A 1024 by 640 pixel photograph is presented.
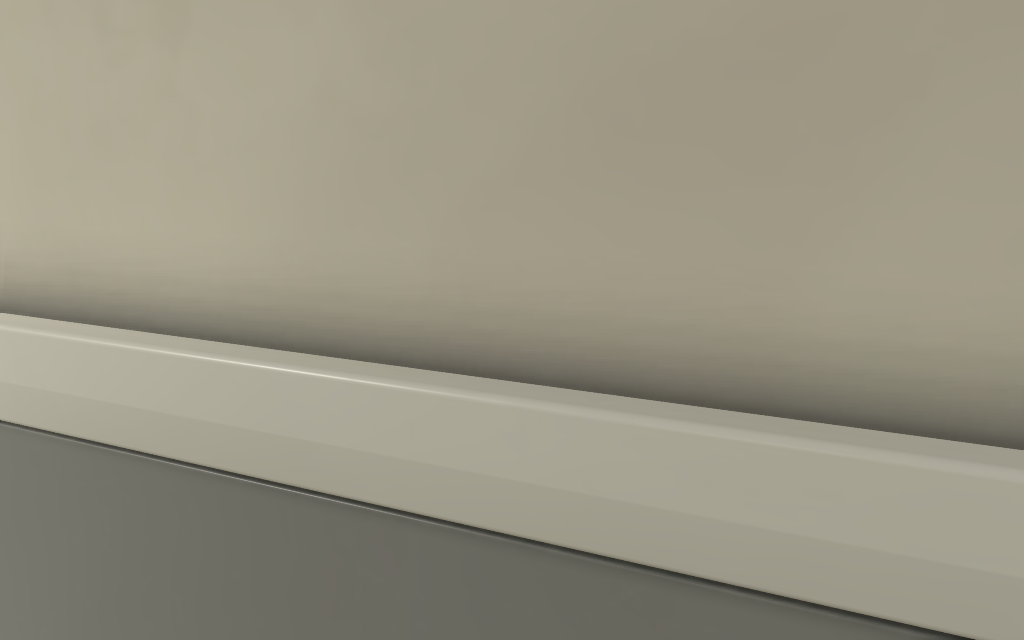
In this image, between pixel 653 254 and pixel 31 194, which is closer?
pixel 653 254

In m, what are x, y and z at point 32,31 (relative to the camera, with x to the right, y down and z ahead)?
(-0.204, -0.123, 0.287)

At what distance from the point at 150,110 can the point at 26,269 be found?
0.121m

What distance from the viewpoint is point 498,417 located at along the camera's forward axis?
0.207 metres

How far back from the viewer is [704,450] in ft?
0.604

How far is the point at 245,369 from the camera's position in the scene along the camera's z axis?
0.242 meters

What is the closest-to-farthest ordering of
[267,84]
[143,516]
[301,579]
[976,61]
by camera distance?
1. [976,61]
2. [267,84]
3. [301,579]
4. [143,516]

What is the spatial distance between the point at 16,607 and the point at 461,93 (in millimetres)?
383

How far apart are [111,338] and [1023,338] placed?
30.9 centimetres

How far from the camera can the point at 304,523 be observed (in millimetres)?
273

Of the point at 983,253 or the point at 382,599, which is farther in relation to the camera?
the point at 382,599

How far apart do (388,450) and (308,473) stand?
0.041 m

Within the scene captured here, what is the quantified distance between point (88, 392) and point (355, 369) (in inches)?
5.19

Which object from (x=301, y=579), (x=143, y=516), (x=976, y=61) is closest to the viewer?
(x=976, y=61)

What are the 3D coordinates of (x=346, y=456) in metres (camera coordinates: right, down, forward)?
(-0.058, 0.048, 0.235)

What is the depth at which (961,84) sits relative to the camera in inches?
6.69

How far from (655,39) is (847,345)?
0.343ft

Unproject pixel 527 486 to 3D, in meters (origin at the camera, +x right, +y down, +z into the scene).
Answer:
(0.005, 0.052, 0.209)

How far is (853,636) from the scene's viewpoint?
0.198m

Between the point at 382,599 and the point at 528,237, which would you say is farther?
the point at 382,599

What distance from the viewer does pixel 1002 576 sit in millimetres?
164

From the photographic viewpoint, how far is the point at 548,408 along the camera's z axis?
0.655 ft

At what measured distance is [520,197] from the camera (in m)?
0.222
